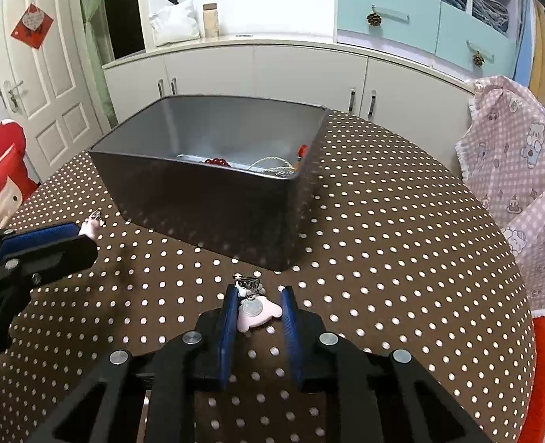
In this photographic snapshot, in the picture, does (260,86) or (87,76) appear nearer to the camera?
(260,86)

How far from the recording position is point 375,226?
16.6 cm

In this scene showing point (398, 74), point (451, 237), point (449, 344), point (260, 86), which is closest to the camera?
point (449, 344)

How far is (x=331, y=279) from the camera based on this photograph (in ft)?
0.451

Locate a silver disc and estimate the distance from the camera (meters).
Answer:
(257,311), 0.116 meters

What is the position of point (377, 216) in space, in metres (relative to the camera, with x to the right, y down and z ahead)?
(0.079, -0.005, 0.173)

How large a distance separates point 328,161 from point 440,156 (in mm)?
792

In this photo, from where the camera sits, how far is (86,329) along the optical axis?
106mm

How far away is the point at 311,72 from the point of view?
2.246 ft

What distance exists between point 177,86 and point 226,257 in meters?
0.939

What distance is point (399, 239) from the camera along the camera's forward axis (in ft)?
0.519

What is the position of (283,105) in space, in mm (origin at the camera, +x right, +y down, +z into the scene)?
(9, -81, 158)

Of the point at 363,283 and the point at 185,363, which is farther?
the point at 363,283

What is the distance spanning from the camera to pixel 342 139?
0.252m

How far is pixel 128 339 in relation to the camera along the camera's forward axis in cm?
10.7

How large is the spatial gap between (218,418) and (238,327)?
0.159 ft

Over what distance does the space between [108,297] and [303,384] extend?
12.9 cm

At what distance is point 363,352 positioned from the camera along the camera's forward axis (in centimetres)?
6.7
